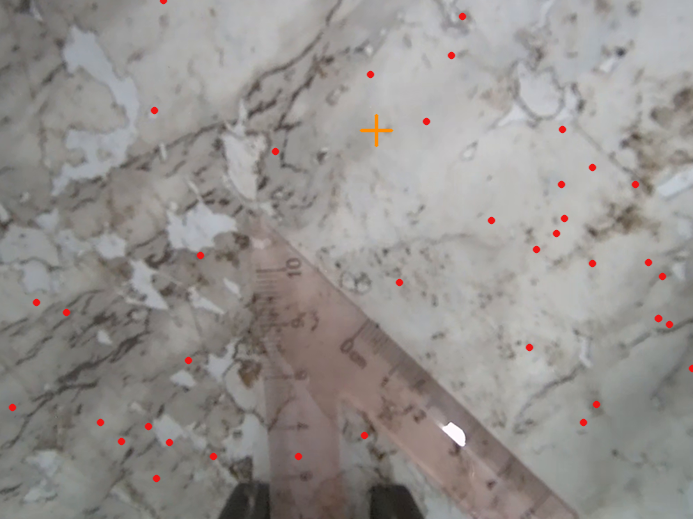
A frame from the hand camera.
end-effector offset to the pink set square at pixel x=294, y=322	0.4 cm left, 3.3 cm up and 1.4 cm forward
